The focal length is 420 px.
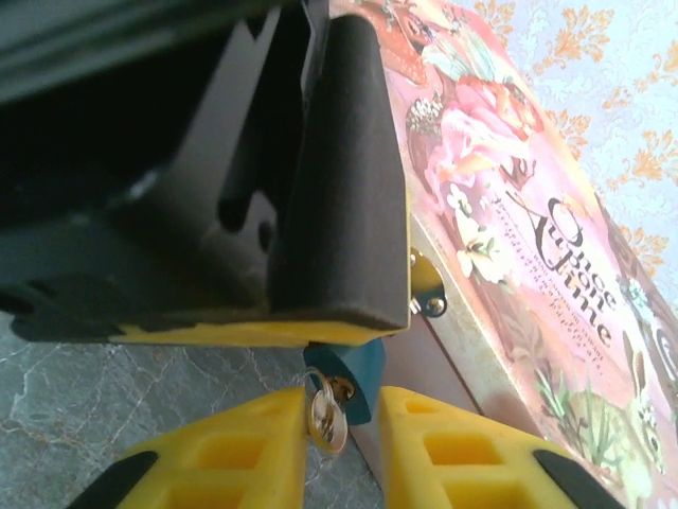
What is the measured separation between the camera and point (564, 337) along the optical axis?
0.147 m

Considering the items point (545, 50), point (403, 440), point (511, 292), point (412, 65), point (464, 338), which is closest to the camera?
point (403, 440)

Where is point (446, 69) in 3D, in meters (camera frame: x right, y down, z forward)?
(0.046, -0.081, 0.183)

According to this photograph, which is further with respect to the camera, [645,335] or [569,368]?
[645,335]

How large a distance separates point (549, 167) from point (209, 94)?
214 mm

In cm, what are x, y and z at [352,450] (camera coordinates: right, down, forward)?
(0.4, 8.4, 17.4)

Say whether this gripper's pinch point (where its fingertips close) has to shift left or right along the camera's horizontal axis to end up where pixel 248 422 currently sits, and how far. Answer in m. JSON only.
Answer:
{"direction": "left", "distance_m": 0.017}

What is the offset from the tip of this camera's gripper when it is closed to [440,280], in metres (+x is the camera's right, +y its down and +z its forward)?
(0.028, -0.027, 0.027)

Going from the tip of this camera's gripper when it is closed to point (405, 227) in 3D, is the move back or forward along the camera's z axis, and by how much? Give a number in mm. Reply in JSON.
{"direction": "back", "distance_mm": 21}

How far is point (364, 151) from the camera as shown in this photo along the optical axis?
57mm

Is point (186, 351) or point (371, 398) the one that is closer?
point (371, 398)

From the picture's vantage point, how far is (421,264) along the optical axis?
0.389 ft

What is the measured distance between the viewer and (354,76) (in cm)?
6.4

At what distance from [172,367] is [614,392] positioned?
162mm

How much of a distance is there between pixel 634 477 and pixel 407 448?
11.8 cm

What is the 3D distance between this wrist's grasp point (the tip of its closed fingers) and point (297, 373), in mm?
84

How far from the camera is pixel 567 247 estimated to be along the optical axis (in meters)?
0.184

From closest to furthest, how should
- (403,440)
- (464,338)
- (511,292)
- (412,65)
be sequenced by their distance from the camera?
(403,440)
(464,338)
(511,292)
(412,65)

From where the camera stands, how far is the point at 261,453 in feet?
0.219

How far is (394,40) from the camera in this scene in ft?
0.540

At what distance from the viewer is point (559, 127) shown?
0.436m

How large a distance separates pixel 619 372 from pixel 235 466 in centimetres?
15.7

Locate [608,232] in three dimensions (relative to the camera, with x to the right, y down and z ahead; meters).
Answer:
(0.147, -0.010, 0.228)

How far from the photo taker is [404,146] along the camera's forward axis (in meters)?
0.134

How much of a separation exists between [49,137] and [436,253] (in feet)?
0.327

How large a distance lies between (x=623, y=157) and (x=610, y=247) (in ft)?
0.818

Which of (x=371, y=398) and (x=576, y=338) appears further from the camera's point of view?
(x=576, y=338)
